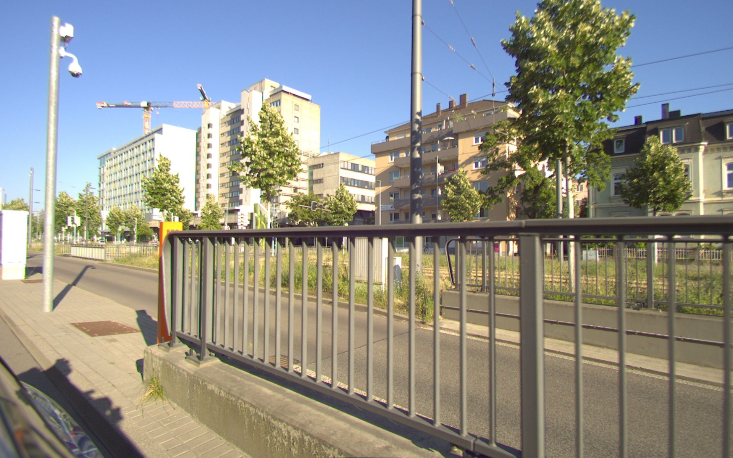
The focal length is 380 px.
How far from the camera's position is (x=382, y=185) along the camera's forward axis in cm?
5403

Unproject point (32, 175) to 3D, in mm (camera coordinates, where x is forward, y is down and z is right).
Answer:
(46957, -6228, -40503)

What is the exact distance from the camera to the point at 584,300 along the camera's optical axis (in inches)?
282

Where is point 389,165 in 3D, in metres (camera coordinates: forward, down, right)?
(53.38, -8.48, 3.98)

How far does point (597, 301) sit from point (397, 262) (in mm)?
4015

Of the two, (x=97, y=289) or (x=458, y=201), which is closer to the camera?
(x=97, y=289)

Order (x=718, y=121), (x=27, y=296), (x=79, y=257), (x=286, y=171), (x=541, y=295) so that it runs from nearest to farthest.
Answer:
(x=541, y=295) → (x=27, y=296) → (x=286, y=171) → (x=79, y=257) → (x=718, y=121)

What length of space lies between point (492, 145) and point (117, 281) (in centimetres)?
3399

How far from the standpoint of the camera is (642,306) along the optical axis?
18.5 ft

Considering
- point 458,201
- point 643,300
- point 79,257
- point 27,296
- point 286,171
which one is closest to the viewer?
point 643,300

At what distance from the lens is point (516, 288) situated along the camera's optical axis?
259 inches

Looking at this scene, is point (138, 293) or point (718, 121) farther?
point (718, 121)

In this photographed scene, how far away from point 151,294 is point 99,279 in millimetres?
5168

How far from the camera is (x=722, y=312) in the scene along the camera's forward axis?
5.41 metres

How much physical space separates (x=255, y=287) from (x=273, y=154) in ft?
20.5

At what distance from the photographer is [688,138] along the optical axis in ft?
101

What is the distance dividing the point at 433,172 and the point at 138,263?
3729cm

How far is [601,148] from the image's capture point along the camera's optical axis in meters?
36.2

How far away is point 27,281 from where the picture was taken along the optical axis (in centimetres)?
1187

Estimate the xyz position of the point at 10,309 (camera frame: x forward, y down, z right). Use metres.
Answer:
(6.96, 1.46, -6.40)

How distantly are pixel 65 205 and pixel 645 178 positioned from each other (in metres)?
50.6

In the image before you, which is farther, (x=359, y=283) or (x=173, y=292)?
(x=173, y=292)

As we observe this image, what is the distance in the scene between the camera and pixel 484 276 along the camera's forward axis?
15.4 m
